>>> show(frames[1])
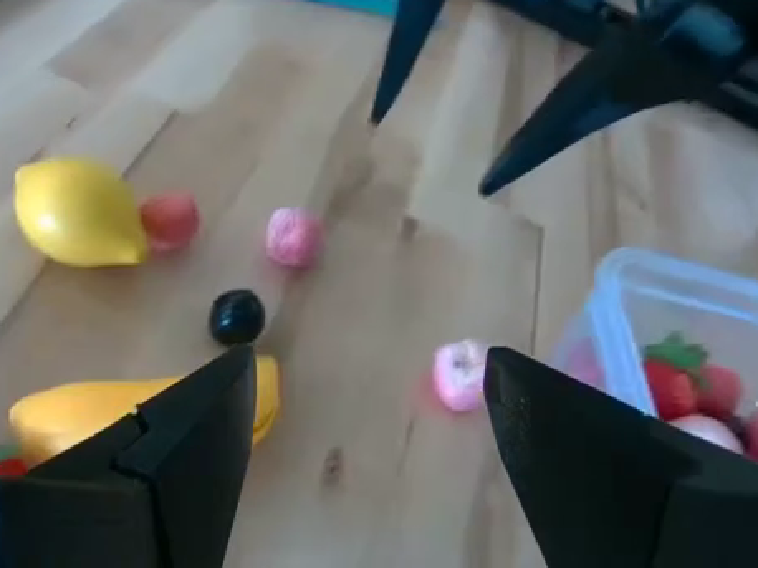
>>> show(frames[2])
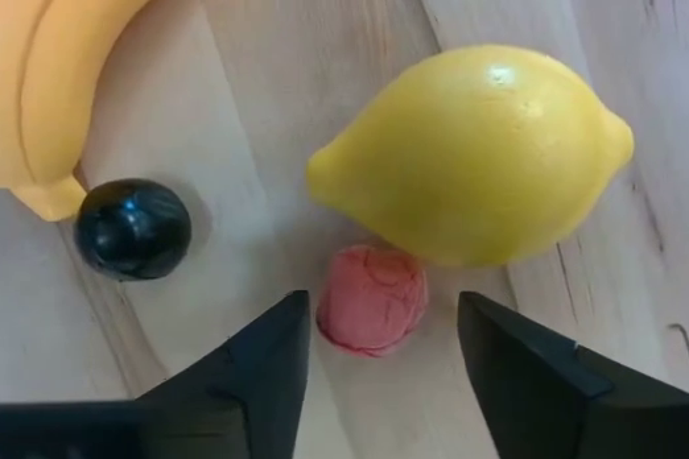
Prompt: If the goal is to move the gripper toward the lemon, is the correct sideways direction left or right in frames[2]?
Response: right

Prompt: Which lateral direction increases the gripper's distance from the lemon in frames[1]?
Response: right

